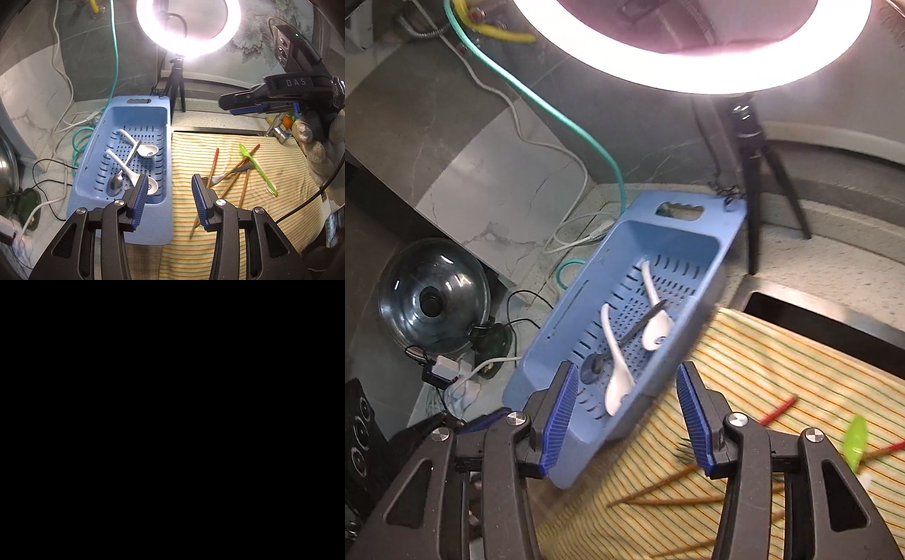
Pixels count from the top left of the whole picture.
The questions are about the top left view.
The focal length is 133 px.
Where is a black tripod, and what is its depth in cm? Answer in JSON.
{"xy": [177, 86], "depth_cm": 36.3}
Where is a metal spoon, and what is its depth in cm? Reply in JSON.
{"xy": [115, 185], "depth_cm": 27.1}
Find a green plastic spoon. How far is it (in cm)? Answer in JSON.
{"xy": [259, 170], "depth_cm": 28.2}
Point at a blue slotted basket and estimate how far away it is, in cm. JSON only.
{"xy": [154, 219], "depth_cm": 17.2}
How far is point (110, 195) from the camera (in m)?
0.26
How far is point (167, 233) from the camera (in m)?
0.16
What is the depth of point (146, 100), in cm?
38.0
